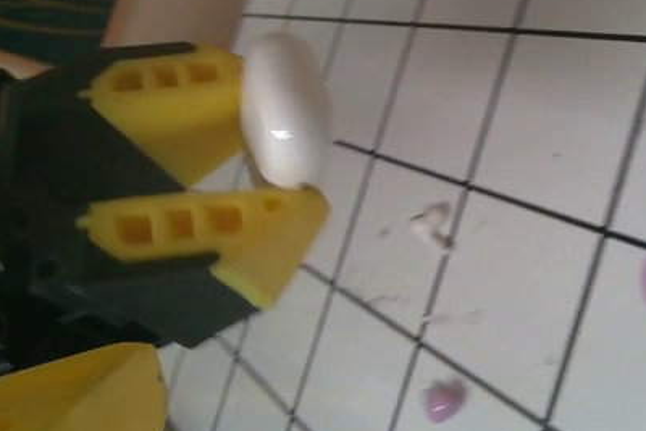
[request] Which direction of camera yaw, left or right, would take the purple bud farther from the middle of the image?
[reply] left
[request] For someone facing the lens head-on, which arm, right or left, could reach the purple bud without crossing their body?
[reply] left
